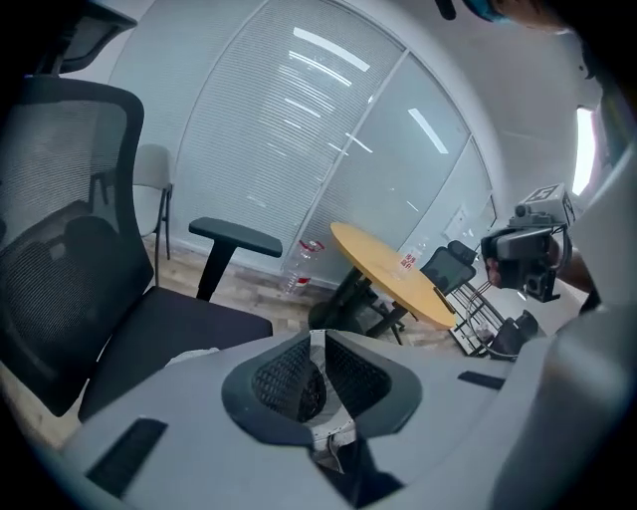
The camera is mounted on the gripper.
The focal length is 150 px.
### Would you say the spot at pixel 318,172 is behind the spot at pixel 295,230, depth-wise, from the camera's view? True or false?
False.

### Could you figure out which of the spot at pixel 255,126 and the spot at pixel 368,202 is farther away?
spot at pixel 368,202

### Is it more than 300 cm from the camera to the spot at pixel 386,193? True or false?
False.

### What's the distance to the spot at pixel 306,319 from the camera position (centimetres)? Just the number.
117.3

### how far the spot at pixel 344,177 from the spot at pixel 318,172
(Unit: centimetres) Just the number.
20.2

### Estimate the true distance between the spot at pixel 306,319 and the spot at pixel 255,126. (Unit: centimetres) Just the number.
146.6

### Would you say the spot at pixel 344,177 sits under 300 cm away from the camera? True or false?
True.

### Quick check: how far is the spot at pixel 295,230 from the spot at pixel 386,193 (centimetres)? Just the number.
85.2

